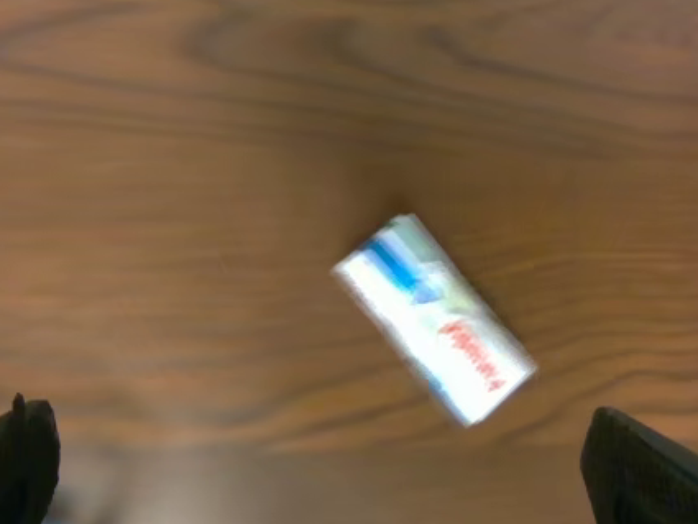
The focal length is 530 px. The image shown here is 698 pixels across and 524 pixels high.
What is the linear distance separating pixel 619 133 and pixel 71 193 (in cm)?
37.7

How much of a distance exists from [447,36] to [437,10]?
21 mm

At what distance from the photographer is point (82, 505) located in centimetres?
28.9

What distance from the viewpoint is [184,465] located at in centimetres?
30.2

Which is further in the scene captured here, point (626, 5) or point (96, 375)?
point (626, 5)

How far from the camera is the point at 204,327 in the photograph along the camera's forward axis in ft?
1.04

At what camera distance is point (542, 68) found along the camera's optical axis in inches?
15.40

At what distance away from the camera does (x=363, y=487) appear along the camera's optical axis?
1.043 feet

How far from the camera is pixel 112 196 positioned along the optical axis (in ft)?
1.05

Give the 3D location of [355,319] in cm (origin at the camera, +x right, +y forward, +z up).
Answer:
(0.4, 33.4, -3.6)

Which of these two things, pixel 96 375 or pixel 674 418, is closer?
pixel 96 375

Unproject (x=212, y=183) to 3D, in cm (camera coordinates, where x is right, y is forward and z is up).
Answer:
(-8.7, 33.4, 5.0)

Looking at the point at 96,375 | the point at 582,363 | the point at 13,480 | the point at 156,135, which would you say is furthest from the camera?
the point at 582,363

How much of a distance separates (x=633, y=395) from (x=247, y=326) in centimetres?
25.5

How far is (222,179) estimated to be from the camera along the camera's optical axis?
33.5 centimetres

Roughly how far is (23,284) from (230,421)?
0.480 feet

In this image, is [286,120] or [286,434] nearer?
[286,434]

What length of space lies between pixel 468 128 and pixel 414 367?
0.17m

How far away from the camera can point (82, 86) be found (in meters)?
0.33

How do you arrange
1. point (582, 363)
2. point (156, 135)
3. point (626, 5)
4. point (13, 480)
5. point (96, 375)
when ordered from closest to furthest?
point (13, 480) < point (96, 375) < point (156, 135) < point (582, 363) < point (626, 5)

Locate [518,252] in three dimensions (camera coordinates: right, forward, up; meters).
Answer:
(0.112, 0.362, 0.007)

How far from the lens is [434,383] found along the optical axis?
31.8 cm

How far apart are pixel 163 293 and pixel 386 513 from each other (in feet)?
0.61
